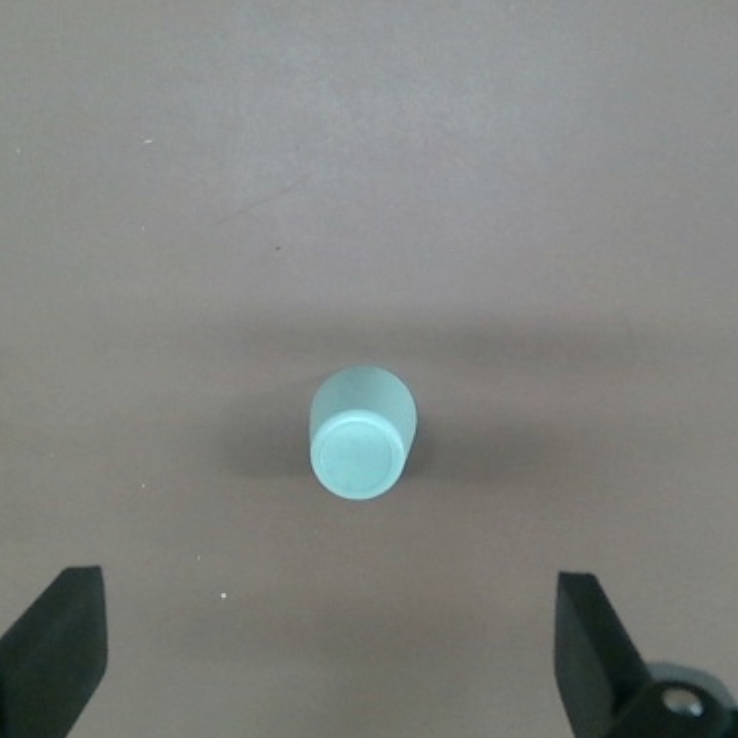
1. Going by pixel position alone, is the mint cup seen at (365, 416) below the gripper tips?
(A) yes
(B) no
(B)
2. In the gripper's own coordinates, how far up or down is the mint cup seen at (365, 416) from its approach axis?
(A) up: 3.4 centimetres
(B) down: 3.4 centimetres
(B)
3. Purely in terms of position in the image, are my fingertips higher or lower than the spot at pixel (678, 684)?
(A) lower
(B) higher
(B)
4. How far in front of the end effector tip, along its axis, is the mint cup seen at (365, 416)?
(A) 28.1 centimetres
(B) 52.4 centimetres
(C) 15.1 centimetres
(A)
